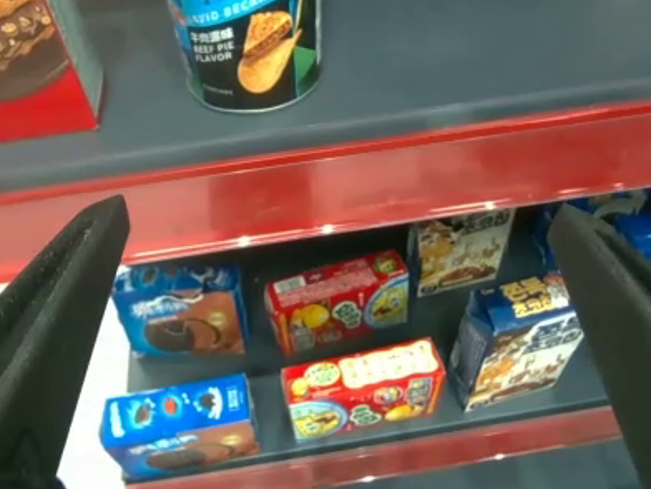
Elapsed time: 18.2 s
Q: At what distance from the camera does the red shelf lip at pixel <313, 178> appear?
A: About 238 mm
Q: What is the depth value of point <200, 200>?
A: About 236 mm
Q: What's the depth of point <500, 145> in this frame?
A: About 242 mm
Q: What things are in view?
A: There are blue, red and other snack boxes, a can, dark shelves with red edges, and two dark gripper fingers.
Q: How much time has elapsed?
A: The elapsed time is 18.2 seconds.
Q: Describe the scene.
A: Two dark gripper fingers reach toward shelves with red front edges. The lower shelf holds small packaged snack boxes, including blue ones on the left and red ones in the middle. A can labelled beef pie flavor and part of a red box sit on the shelf above.
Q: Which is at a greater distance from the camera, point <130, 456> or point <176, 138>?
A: Point <130, 456>
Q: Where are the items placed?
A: On dark store-style shelves
